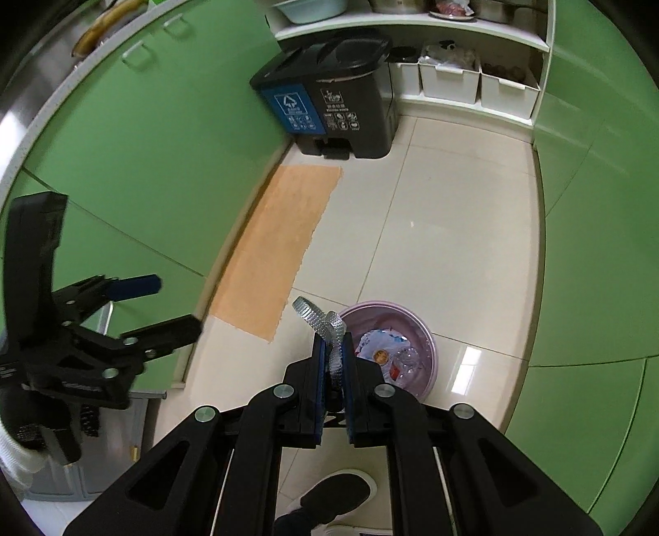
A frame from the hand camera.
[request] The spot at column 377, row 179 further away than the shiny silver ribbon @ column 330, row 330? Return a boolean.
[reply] true
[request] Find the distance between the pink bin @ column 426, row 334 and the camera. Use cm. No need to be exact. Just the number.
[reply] 39
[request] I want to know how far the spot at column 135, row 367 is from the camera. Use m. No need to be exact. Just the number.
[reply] 0.10
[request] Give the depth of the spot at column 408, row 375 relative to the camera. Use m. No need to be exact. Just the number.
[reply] 0.49
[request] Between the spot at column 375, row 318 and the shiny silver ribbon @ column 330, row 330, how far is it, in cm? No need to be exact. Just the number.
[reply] 40
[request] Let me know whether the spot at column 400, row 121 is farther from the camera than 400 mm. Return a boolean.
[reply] true
